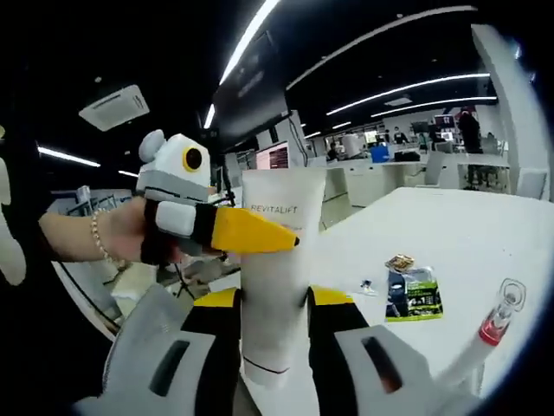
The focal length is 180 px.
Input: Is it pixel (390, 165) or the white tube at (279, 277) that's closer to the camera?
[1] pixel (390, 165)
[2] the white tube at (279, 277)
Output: [2] the white tube at (279, 277)
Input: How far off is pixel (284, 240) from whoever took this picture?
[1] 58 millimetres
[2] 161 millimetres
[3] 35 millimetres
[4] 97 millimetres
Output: [4] 97 millimetres
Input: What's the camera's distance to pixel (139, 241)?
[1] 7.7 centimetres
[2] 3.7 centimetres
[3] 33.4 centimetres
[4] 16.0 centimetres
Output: [4] 16.0 centimetres
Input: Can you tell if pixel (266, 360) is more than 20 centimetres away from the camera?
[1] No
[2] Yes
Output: [1] No
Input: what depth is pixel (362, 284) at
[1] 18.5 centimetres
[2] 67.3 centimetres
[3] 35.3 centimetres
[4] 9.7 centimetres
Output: [3] 35.3 centimetres
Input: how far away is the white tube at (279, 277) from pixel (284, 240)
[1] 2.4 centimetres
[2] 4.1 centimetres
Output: [1] 2.4 centimetres
